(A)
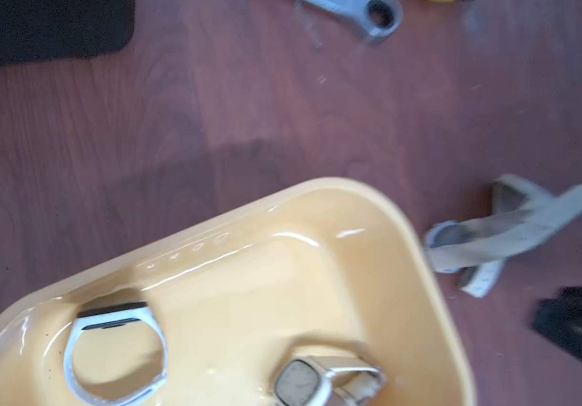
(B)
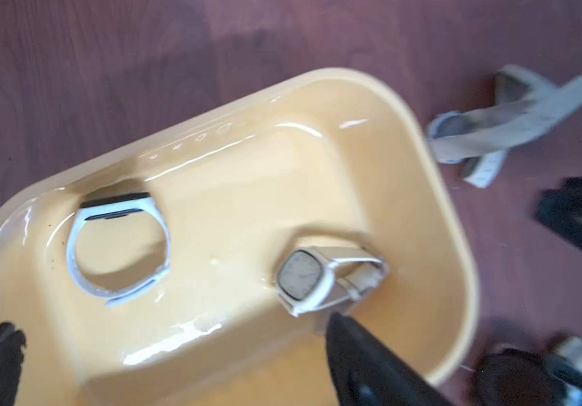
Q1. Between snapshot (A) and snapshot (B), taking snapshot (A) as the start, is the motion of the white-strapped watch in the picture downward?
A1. no

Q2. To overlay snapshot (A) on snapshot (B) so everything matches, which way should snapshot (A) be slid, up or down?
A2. up

